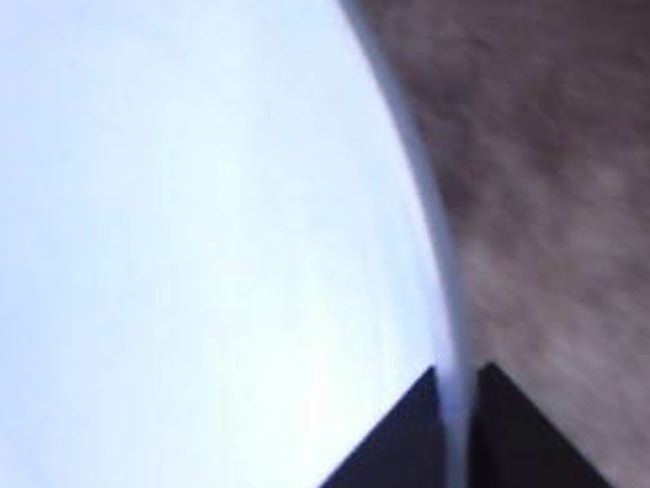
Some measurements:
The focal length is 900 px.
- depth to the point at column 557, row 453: 9.3 centimetres
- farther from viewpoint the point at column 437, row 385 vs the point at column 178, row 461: the point at column 178, row 461
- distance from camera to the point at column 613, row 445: 16.9 centimetres
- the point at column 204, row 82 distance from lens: 14.5 centimetres
